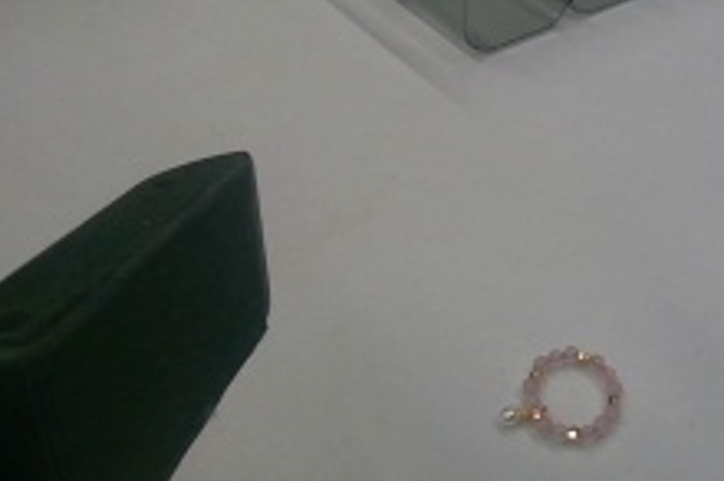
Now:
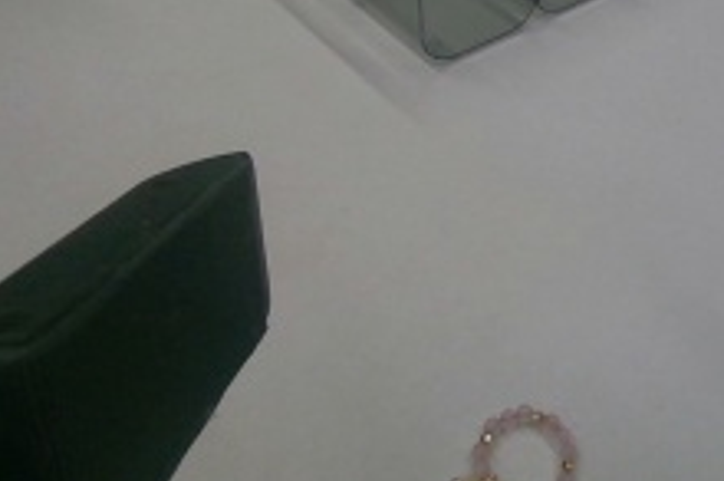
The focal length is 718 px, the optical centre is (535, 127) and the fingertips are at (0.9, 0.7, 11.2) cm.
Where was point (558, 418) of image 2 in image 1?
[603, 359]
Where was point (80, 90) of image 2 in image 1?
[140, 70]
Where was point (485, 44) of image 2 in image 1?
[521, 38]
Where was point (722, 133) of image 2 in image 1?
out of view
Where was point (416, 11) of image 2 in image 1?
[460, 2]
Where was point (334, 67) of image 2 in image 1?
[378, 57]
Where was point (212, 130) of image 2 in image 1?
[264, 109]
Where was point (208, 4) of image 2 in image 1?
[259, 0]
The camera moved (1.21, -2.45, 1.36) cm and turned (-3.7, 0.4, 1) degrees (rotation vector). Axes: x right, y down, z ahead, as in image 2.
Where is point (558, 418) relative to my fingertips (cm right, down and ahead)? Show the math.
Same point in image 1: (603, 359)
Lens distortion: small
With the camera's turn undone = (603, 359) rotated by (3.7, -0.4, -1) degrees = (600, 307)
Parallax in y = 307 − 418 = -111 px
Pixels from centre = 307 − 127 = 180 px
Depth = (focal length × move down − pixels from centre × move ahead) ÷ parallax = (718 × (-2.45) − 180 × 1.36) ÷ (-111) = (-1759.1 − 244.8) ÷ (-111) = -2003.9 ÷ (-111) = 18.1 cm
Right of the camera = (x − centre x) × depth ÷ focal length = (558 − 535) × 18.1 ÷ 718 = 0.6 cm
Down from the camera = (y − centre y) × depth ÷ focal length = (418 − 127) × 18.1 ÷ 718 = 7.3 cm
Offset = (right, down, depth) − fingertips = (0.6, 7.3, 18.1) − (0.9, 0.7, 11.2) = (-0.3, 6.6, 6.9) cm
If I closed now, would that point be between the fingertips? no
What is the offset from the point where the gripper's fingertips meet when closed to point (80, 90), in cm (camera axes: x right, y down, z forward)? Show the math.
Same point in image 1: (140, 70)
Lens distortion: small
With the camera's turn undone = (140, 70) rotated by (3.7, -0.4, -1) degrees = (129, 30)
Parallax in y = 30 − 90 = -60 px
Pixels from centre = 30 − 127 = -97 px
Depth = (focal length × move down − pixels from centre × move ahead) ÷ parallax = (718 × (-2.45) − (-97) × 1.36) ÷ (-60) = (-1759.1 − (-131.92)) ÷ (-60) = -1627.18 ÷ (-60) = 27.1 cm
Right of the camera ≈ -17.3 cm
Down from the camera ≈ -1.4 cm
Offset = (right, down, depth) − fingertips = (-17.3, -1.4, 27.1) − (0.9, 0.7, 11.2) = (-18.2, -2.1, 15.9) cm
If I closed now, would that point be between the fingertips? no
